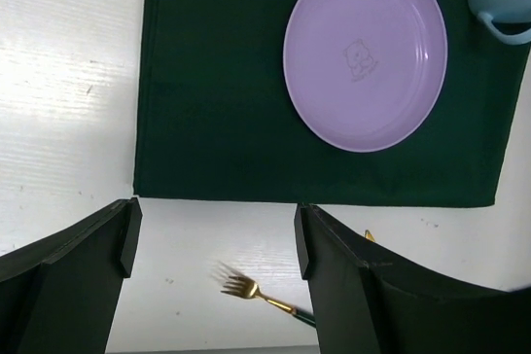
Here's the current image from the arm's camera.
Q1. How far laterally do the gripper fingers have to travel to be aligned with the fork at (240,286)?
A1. 1.7cm to the right

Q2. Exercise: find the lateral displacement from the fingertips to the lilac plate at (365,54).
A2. 15.1cm to the right

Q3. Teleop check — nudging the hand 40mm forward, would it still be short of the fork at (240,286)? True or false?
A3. True

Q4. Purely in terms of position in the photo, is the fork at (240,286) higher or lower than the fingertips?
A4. Lower

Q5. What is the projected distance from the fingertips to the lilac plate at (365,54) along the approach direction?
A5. About 28.0cm

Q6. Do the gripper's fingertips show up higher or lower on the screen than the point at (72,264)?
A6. Higher

